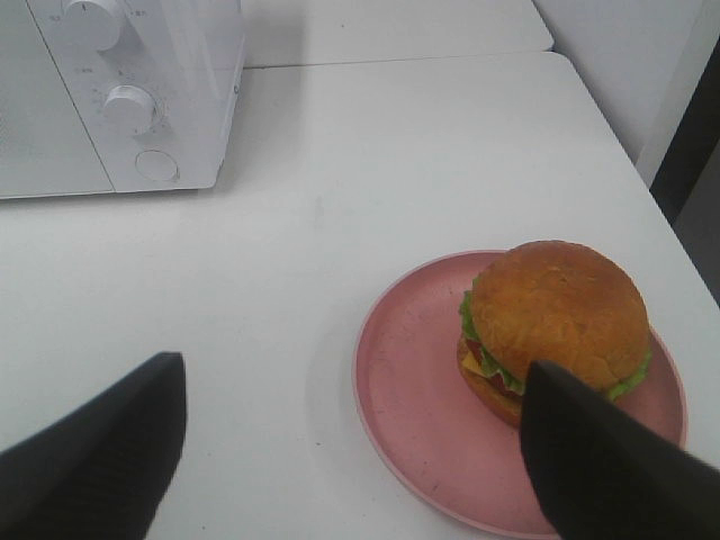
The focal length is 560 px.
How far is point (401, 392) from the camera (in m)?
0.357
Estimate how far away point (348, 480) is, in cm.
34.4
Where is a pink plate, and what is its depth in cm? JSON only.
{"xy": [416, 394], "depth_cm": 35.5}
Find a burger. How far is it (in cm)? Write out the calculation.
Pixel: (557, 321)
Edge pixels: (457, 351), (644, 304)
Size in pixels = sqrt((644 - 457)^2 + (351 - 304)^2) = 193 px
Actual size: about 10.5 cm
Distance = focal length * actual size / size in pixels = 560 * 10.5 / 193 = 30.5 cm
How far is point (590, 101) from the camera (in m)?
0.583
